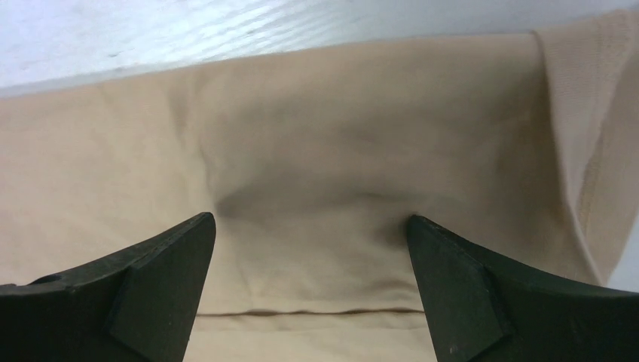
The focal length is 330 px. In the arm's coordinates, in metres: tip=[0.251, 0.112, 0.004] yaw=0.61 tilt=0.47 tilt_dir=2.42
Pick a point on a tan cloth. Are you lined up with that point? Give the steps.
Tan cloth: pixel (471, 131)
Where the gripper would land: (311, 217)
Offset right in the image ≈ 0.064 m
Offset up in the image ≈ 0.043 m
Image right, in the arm's axes = (cos(yaw), sin(yaw)) = (cos(0.61), sin(0.61)) = (0.820, 0.573)
Image up, in the arm's axes = (-sin(yaw), cos(yaw)) = (-0.573, 0.820)
Move = offset right * image right + offset up * image up = 0.064 * (0.820, 0.573) + 0.043 * (-0.573, 0.820) = (0.028, 0.072) m
Goal = tip + move = (0.251, 0.112) + (0.028, 0.072) = (0.279, 0.184) m
Length of the move = sqrt(0.028^2 + 0.072^2) = 0.077 m
Lined up (within 0.02 m)? 0.077 >= 0.02, so no
